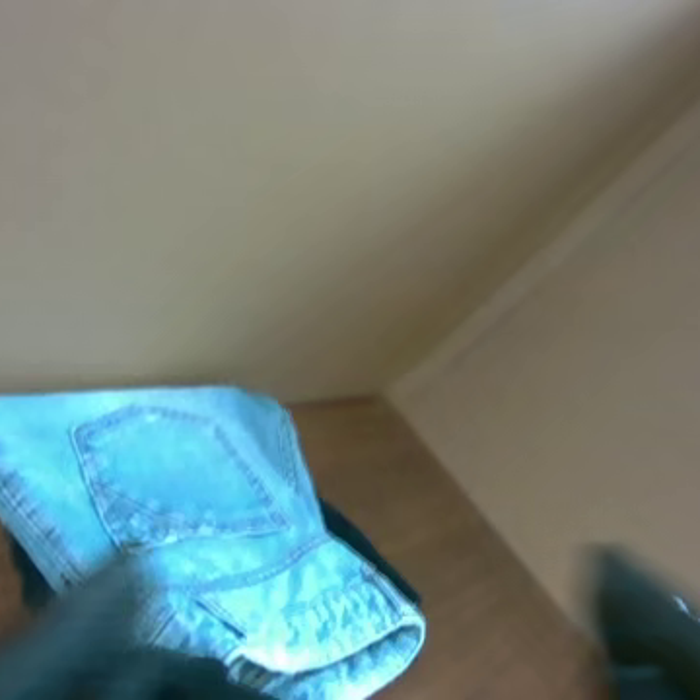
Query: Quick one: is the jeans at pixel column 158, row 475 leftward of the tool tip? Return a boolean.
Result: True
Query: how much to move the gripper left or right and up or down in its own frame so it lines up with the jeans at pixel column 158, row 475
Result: Left: 13.8 cm / down: 17.7 cm
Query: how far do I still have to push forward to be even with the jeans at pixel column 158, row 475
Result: 25.6 cm
